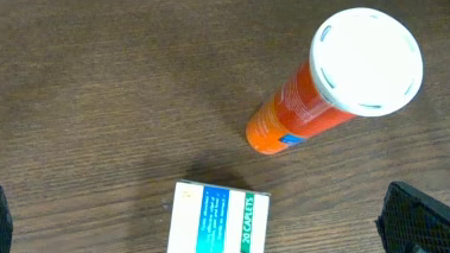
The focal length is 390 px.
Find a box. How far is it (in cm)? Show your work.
Position in the image: (220, 229)
Endpoints: (169, 230), (263, 241)
Size in pixels = sqrt((263 - 169)^2 + (241 - 230)^2) = 95 px
Real size ≈ 4.9 cm
Depth = focal length * real size / size in pixels = 390 * 4.9 / 95 = 20.1 cm
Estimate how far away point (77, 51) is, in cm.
25.7
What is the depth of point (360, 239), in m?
0.23
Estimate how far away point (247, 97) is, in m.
0.25
